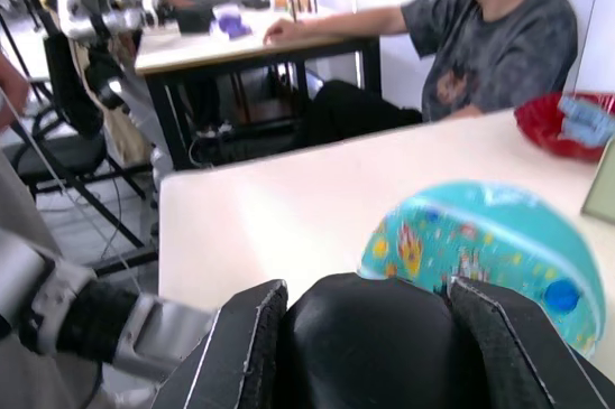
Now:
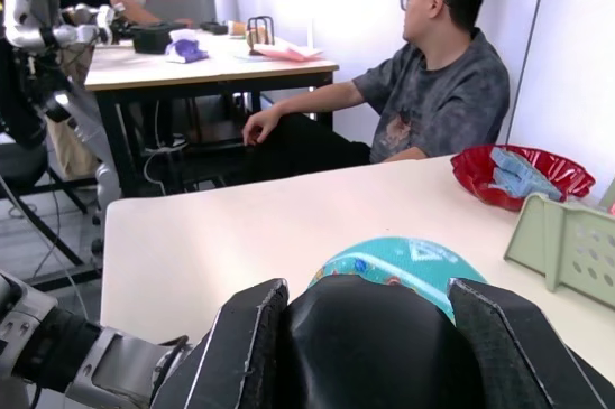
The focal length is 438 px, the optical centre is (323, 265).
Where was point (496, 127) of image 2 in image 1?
[562, 77]
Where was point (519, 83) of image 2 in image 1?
[587, 25]
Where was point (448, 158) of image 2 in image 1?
[510, 111]
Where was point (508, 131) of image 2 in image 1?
[578, 78]
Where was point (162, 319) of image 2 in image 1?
[215, 289]
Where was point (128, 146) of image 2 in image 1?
[179, 129]
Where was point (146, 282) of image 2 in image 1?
[198, 254]
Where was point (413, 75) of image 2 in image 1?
[469, 25]
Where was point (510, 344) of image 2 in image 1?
on the gripper
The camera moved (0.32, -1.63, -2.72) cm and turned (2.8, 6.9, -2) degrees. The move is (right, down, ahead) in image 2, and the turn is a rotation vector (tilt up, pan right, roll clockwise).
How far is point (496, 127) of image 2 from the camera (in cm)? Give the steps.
Match in image 1: (562, 77)
Lens distortion: small
Corrected for the turn = (562, 77) rotated by (-2.8, -6.9, 2) degrees = (499, 118)
Disparity in y = 118 - 127 = -9 px, too small to triangulate
Depth by eye: about 100.5 cm
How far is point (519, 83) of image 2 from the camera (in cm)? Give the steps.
Match in image 1: (587, 25)
Lens distortion: too large to triangulate
Depth by eye: about 92.5 cm
